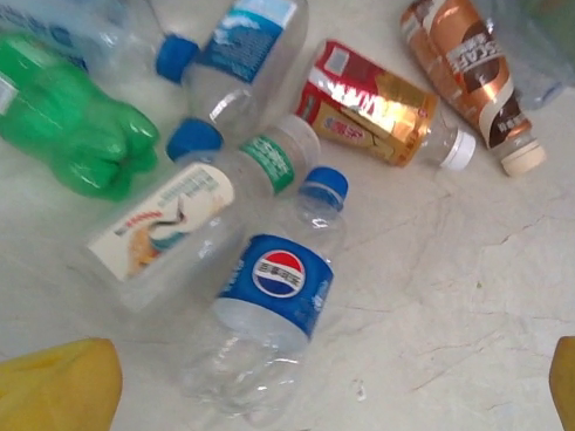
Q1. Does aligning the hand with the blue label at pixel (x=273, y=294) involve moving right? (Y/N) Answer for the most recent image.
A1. N.

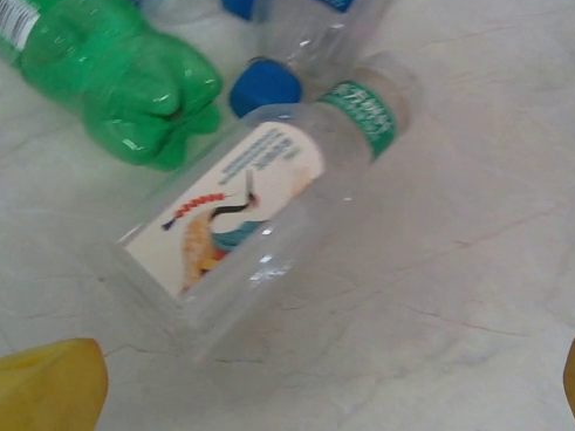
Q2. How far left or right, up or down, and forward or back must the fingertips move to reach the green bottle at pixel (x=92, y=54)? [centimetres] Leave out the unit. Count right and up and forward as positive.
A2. -10.0, 4.0, 12.8

